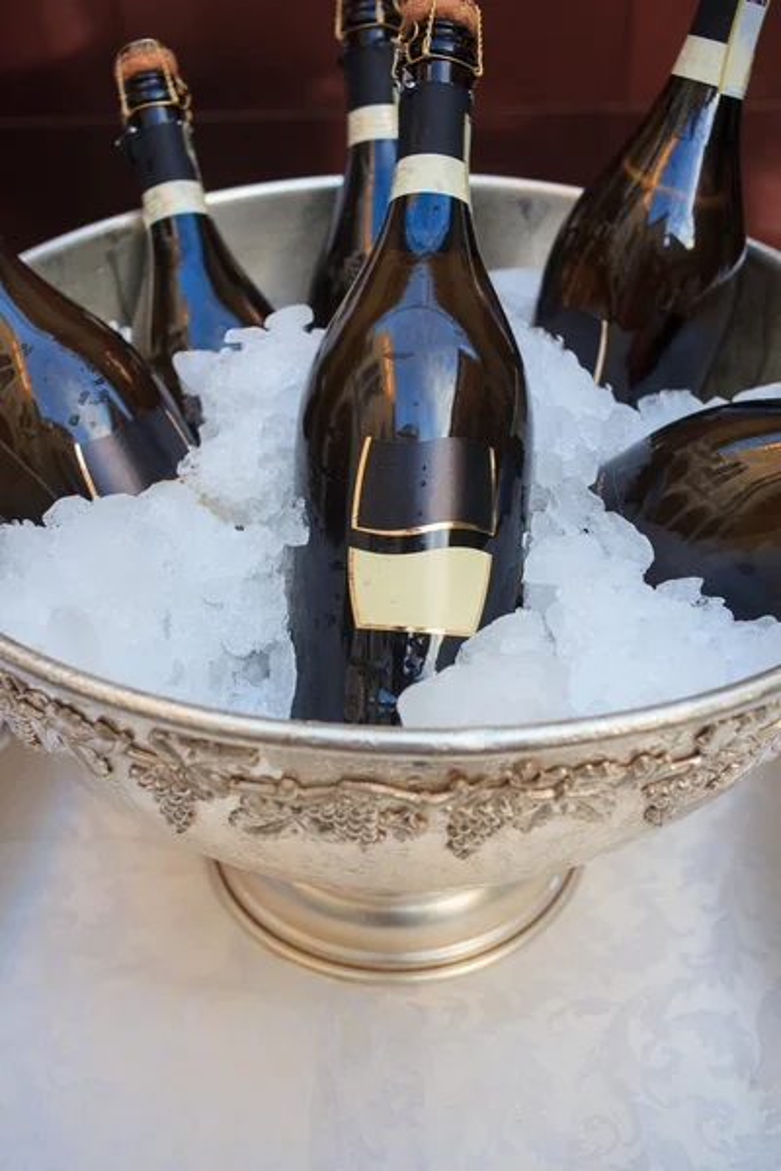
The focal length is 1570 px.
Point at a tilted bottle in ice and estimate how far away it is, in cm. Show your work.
Pixel: (178, 223)
Edge pixels: (147, 40), (194, 418)
Span in pixels = √((194 − 147)² + (418 − 40)²) = 381 px
True span ≈ 18.8 cm
Depth = focal length × true span ÷ span in pixels = 1570 × 18.8 ÷ 381 = 77.5 cm
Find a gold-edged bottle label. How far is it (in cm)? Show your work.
Pixel: (414, 520)
Edge pixels: (412, 631), (432, 440)
Span in pixels = √((432 − 412)² + (631 − 440)²) = 192 px
True span ≈ 7.3 cm
Depth = focal length × true span ÷ span in pixels = 1570 × 7.3 ÷ 192 = 59.7 cm
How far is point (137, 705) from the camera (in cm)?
47.8
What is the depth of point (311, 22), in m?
0.87
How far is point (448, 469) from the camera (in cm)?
60.6
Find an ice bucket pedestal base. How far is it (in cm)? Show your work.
Pixel: (393, 926)
Edge pixels: (225, 902), (549, 922)
Span in pixels = √((549 − 225)² + (922 − 902)²) = 325 px
True span ≈ 13.4 cm
Depth = focal length × true span ÷ span in pixels = 1570 × 13.4 ÷ 325 = 64.7 cm
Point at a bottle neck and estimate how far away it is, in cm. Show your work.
Pixel: (434, 159)
Edge pixels: (430, 250), (438, 59)
Span in pixels = √((438 − 430)² + (250 − 59)²) = 191 px
True span ≈ 7.5 cm
Depth = focal length × true span ÷ span in pixels = 1570 × 7.5 ÷ 191 = 61.6 cm
